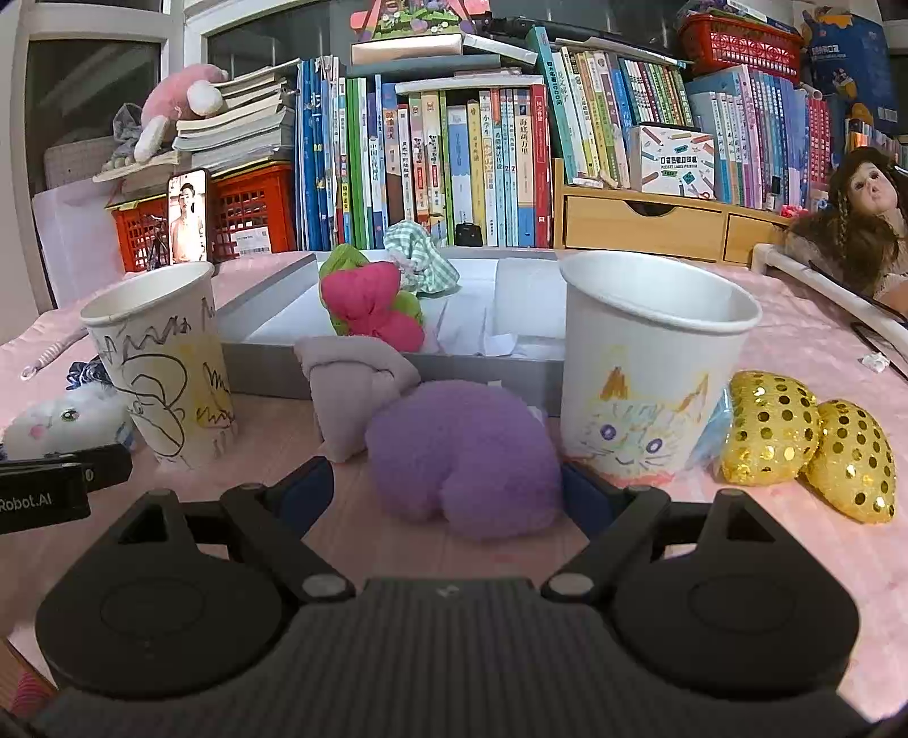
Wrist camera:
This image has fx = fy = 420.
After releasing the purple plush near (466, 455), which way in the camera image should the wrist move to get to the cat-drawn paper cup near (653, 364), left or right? Right.
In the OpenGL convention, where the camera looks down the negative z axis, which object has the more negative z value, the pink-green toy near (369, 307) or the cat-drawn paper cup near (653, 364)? The pink-green toy.
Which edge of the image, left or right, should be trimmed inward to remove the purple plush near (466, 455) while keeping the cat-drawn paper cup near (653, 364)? Left.
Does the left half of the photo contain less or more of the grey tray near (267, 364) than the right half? More.
